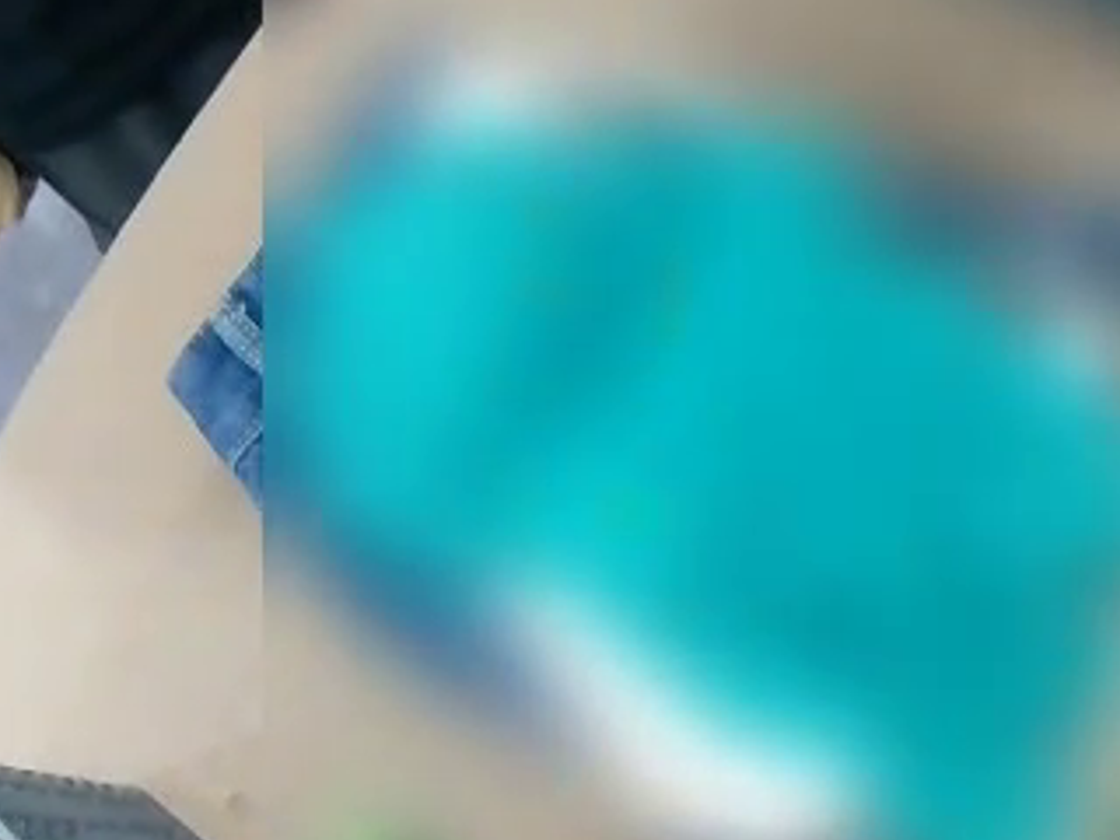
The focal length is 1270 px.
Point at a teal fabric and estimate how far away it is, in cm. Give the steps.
Pixel: (638, 355)
Endpoints: (619, 629), (884, 187)
Size in the image = sqrt((884 - 619)^2 + (629 - 187)^2) = 515 px
Actual size ≈ 4.0 cm
Depth = focal length * actual size / size in the image = 1270 * 4.0 / 515 = 9.9 cm
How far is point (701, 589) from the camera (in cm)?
9.6
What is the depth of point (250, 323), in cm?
42.4
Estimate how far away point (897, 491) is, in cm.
9.5
